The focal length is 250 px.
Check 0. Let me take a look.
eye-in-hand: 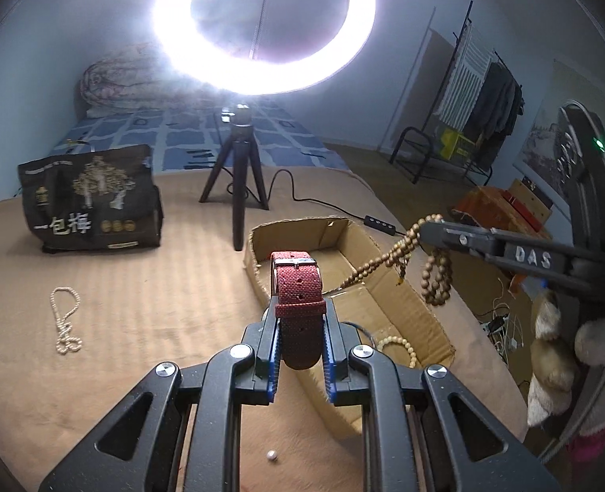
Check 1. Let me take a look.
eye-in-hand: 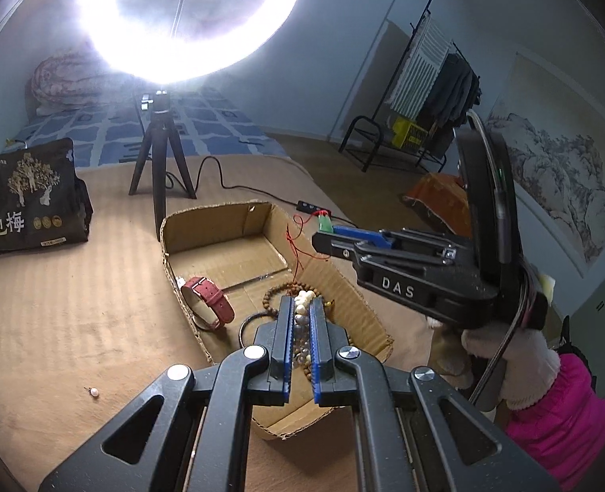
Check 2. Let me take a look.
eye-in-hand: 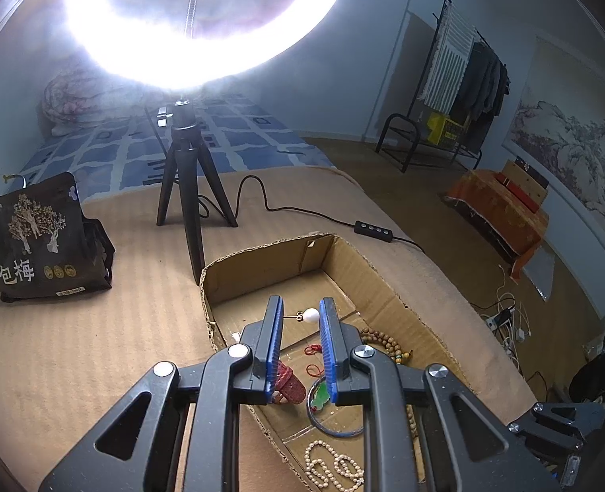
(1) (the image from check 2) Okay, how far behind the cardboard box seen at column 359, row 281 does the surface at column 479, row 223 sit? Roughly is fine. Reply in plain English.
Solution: About 1011 millimetres.
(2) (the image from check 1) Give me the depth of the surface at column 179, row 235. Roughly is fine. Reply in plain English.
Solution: Roughly 282 millimetres.
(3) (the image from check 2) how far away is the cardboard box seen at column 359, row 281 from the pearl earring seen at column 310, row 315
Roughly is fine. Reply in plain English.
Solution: Straight line: 165 millimetres.
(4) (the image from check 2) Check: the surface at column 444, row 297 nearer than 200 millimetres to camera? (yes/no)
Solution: No.
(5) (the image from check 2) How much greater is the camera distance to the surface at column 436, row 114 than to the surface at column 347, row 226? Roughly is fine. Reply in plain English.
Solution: The gap is 1189 millimetres.
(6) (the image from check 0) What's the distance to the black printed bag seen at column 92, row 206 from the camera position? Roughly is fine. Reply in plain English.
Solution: It's roughly 232 millimetres from the lens.
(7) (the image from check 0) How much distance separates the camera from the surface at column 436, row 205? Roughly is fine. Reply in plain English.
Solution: About 1554 millimetres.
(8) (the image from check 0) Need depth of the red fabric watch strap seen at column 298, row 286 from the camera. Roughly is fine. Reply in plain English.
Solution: Looks like 102 millimetres.
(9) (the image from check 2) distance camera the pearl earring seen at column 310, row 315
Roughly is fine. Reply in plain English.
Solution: Roughly 122 millimetres.
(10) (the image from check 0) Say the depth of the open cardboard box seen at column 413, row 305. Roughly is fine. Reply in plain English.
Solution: Around 290 millimetres.
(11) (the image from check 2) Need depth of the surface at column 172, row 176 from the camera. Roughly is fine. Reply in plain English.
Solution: About 264 millimetres.
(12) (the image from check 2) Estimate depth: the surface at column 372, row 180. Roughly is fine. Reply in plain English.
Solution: Roughly 1406 millimetres.
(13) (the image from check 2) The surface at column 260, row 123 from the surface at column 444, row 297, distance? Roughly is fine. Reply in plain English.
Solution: roughly 792 millimetres
